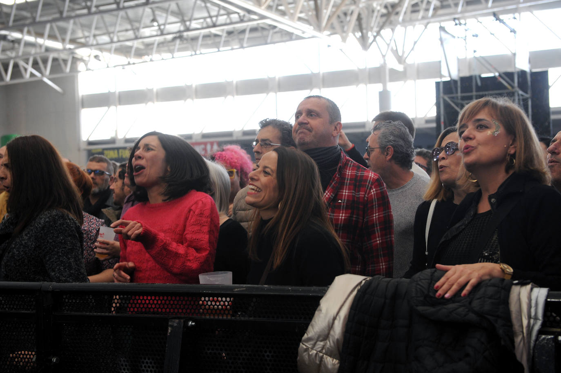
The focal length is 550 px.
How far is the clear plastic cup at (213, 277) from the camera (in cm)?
195.5
